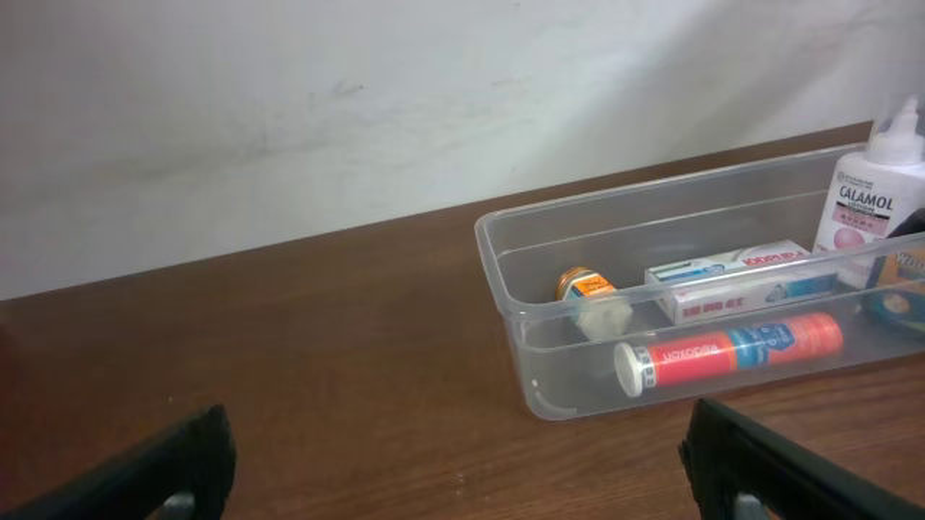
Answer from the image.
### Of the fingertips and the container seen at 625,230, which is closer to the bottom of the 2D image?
The fingertips are closer to the bottom edge than the container seen at 625,230.

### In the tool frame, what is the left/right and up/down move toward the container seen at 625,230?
To line the gripper up with the container seen at 625,230 in its own frame, it should move 12.6 centimetres right and 6.9 centimetres down.

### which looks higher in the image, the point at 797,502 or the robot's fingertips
In the image, the robot's fingertips appear higher than the point at 797,502.

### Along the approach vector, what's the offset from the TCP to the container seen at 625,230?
Ignoring sideways offset, the container seen at 625,230 is ahead of the fingertips along the approach axis by 27.1 centimetres.

